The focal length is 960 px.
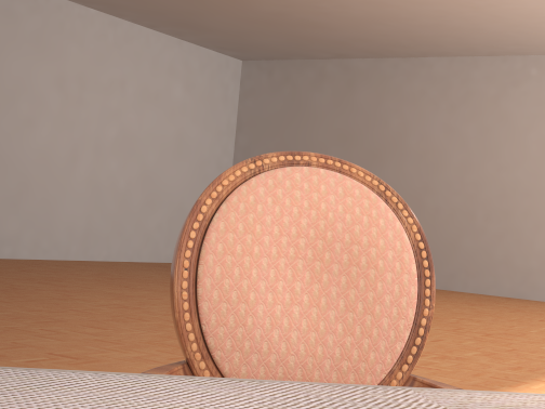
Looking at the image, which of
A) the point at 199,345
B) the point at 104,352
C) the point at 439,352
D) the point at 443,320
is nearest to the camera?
the point at 199,345

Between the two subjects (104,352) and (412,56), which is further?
(412,56)

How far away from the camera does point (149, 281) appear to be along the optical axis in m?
11.9

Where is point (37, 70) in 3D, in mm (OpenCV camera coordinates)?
(-3507, -1993, 14407)

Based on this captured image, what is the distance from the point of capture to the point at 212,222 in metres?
1.33

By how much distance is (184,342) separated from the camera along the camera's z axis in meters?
1.31

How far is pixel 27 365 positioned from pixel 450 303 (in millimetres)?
8697

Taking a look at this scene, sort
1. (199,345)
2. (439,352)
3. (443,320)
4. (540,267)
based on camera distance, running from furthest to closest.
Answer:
(540,267), (443,320), (439,352), (199,345)

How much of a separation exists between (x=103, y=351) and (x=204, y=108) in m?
12.6

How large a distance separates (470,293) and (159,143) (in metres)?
5.95

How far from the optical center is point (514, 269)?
15.6 m

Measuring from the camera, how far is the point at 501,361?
6788 mm

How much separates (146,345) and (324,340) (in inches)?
190

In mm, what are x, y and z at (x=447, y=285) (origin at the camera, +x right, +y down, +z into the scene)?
(2971, 1370, 16236)

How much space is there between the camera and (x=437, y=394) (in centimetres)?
86

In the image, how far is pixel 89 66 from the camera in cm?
1532

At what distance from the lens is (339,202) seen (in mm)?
1385

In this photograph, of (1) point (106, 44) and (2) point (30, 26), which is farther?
(1) point (106, 44)

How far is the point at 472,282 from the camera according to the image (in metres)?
16.0

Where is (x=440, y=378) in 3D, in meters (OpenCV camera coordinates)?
(1.01, 1.04, 5.72)

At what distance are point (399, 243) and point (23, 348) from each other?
4.45 metres

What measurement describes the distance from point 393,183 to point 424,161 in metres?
0.69
